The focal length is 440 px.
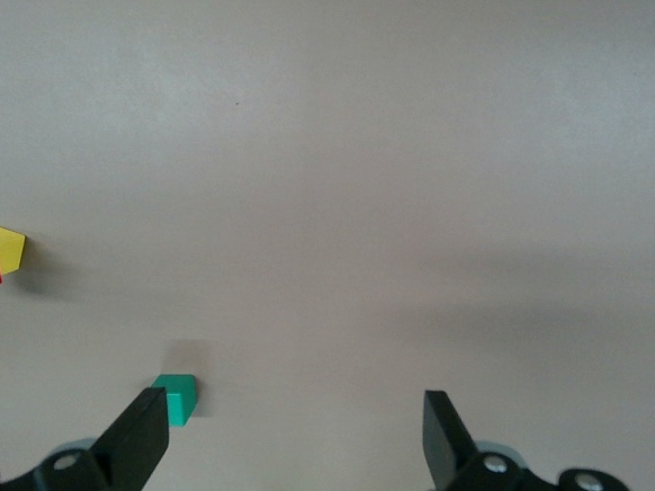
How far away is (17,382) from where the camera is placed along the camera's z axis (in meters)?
0.621

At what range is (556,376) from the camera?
23.30 inches

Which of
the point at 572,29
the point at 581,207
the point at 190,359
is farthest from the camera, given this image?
the point at 190,359

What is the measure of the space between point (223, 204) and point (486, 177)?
33.2 cm

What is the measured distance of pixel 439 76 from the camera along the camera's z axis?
51.4 cm

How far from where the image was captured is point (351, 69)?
51.5 cm

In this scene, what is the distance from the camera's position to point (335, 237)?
56.0cm

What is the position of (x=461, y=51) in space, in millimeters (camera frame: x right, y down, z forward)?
(158, -228, 507)

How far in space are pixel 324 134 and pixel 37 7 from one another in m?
0.372

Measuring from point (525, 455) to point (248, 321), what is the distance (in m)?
0.439

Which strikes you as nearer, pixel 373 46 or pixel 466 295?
pixel 373 46

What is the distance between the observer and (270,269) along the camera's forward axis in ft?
1.877

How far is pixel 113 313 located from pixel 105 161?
20.5 centimetres

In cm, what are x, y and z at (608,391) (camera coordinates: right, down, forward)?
(38.6, 20.1, 59.4)

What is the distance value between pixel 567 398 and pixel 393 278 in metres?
0.300

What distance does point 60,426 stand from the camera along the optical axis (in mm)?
634

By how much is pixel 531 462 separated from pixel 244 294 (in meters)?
0.475

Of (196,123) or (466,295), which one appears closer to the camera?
(196,123)

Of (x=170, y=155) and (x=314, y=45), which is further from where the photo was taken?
(x=170, y=155)

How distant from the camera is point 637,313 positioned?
0.568 m

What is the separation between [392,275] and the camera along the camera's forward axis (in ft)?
1.864

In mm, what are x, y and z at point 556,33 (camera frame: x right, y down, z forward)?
(266, -247, 499)

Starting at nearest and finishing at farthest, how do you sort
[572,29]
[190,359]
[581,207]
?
[572,29] → [581,207] → [190,359]
